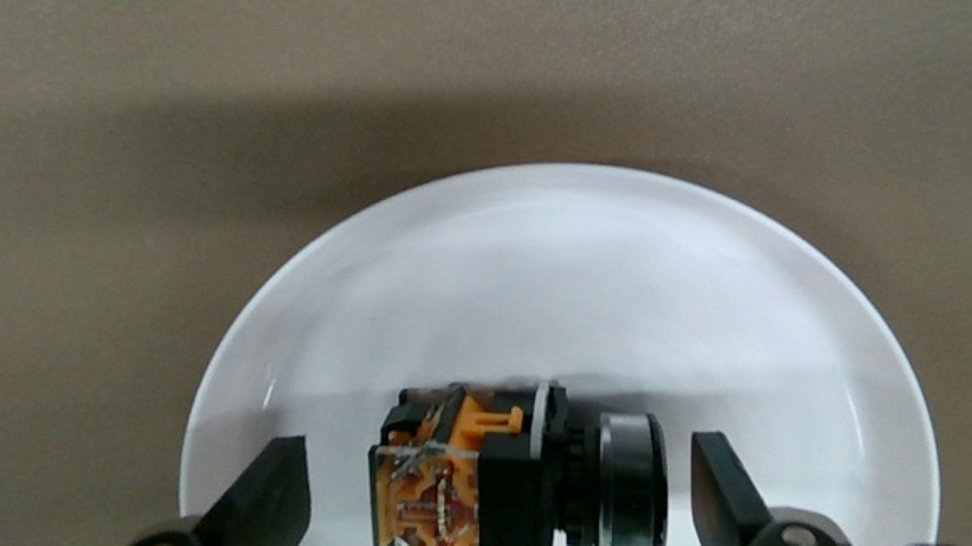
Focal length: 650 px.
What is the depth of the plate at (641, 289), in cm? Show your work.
Physical size ≈ 16.8 cm
Edge pixels: (200, 387), (917, 387)
Apparent size = 917 - 200 = 717 px
Depth = focal length · physical size / apparent size = 650 · 16.8 / 717 = 15.2 cm
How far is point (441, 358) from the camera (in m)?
0.17
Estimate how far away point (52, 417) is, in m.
0.17
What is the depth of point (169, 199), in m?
0.16
